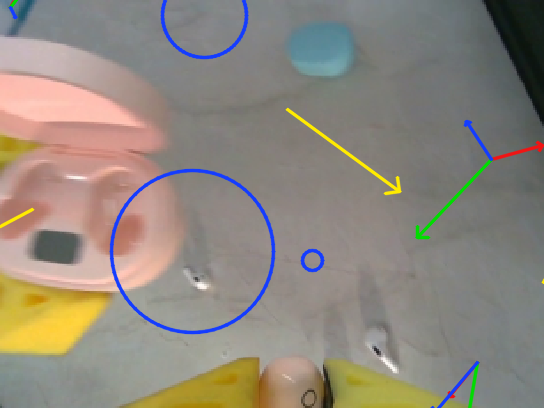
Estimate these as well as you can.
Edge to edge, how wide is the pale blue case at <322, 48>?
5.8 cm
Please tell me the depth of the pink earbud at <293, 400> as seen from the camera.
8.8 cm
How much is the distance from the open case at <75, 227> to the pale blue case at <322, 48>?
28.0 cm
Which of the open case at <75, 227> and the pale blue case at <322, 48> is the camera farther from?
the pale blue case
